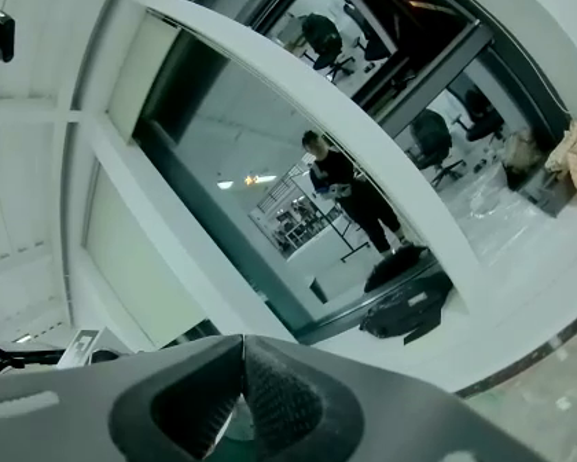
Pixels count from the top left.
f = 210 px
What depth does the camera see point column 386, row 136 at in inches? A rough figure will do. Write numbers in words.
Nineteen inches.

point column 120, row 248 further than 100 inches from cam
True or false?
False.

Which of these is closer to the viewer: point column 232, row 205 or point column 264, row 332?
Point column 264, row 332.

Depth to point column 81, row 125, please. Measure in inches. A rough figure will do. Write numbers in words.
Thirty-seven inches.

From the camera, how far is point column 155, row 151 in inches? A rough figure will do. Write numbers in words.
Fifty-one inches.

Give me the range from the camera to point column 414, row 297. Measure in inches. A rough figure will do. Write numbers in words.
Twenty-six inches.

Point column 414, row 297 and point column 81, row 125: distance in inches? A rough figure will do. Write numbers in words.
Eighty-five inches.

